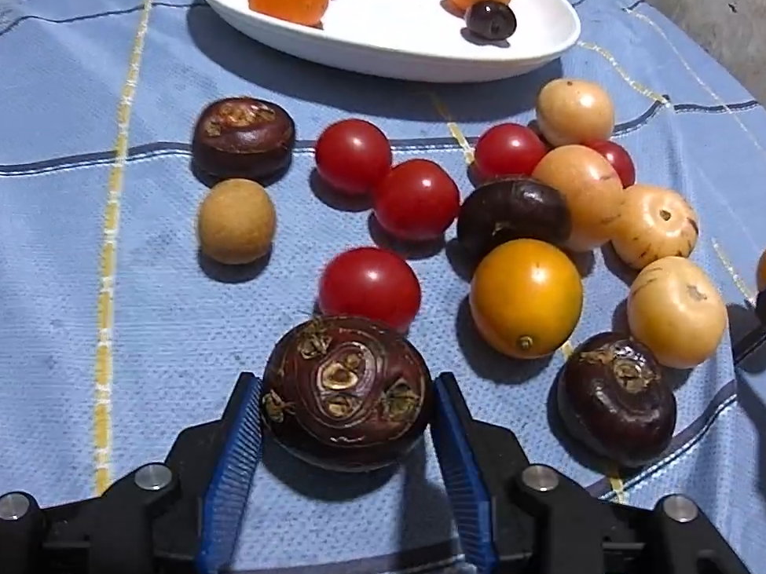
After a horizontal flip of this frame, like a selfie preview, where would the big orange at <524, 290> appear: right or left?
left
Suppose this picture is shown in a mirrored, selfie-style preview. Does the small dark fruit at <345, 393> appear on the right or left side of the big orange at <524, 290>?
right
